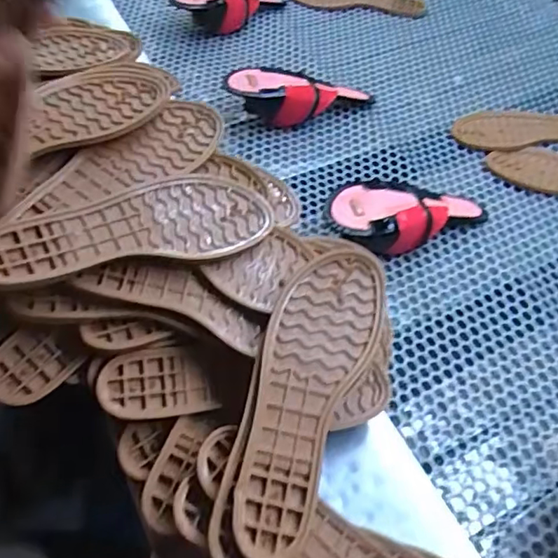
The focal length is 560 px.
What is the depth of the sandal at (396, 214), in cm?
68.7
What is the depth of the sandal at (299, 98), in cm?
81.8
